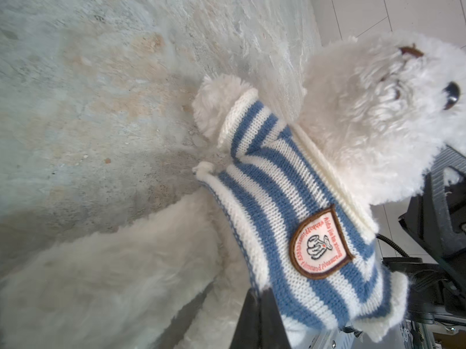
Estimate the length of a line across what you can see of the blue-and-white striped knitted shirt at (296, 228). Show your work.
Actual size ≈ 6.4 cm
Edges: (248, 267), (343, 191)
Size in the image = sqrt((343 - 248)^2 + (267 - 191)^2) = 122 px
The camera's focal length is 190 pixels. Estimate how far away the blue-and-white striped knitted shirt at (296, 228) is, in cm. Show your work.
Distance from the camera = focal length * actual size / size in the image = 190 * 6.4 / 122 = 10.0 cm
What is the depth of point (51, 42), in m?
0.130
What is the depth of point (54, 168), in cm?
11.9
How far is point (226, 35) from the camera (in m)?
0.267
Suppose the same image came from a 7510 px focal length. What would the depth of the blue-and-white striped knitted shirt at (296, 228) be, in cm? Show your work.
Distance from the camera = focal length * actual size / size in the image = 7510 * 6.4 / 122 = 394.0 cm
